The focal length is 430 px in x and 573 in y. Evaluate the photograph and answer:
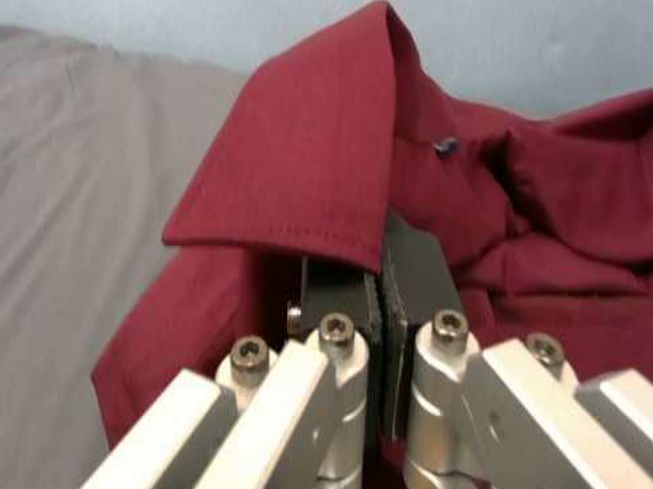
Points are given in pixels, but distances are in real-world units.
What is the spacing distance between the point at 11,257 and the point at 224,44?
14.87 inches

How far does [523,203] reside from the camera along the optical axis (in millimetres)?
335

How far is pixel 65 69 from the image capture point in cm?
47.9

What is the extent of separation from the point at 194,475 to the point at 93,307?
23.6 centimetres

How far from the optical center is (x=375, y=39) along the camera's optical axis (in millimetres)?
138

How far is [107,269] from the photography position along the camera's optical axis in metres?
0.290

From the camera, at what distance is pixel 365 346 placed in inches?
3.68

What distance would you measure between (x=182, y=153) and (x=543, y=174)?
30.4 cm

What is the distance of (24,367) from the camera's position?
24.2 cm

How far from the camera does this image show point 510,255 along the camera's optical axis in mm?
304

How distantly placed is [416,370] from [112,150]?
36.4 centimetres

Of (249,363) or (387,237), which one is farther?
(387,237)

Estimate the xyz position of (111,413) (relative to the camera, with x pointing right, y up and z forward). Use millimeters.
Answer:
(-106, -63, 211)

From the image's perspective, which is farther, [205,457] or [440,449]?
[440,449]

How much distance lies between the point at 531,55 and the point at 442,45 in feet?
0.411

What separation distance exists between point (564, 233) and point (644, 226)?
5.8 centimetres

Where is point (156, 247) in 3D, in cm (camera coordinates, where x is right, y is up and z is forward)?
(-12.2, -0.2, 30.6)

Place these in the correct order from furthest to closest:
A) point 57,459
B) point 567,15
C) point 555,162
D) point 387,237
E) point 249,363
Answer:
1. point 567,15
2. point 555,162
3. point 57,459
4. point 387,237
5. point 249,363

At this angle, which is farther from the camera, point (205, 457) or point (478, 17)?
point (478, 17)

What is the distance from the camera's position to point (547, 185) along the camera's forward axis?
12.84 inches

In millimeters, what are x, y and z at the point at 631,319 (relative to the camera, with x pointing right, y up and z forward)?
(199, -37, 284)

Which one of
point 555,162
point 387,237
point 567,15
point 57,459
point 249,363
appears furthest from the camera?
point 567,15

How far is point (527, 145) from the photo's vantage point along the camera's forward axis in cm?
33.2
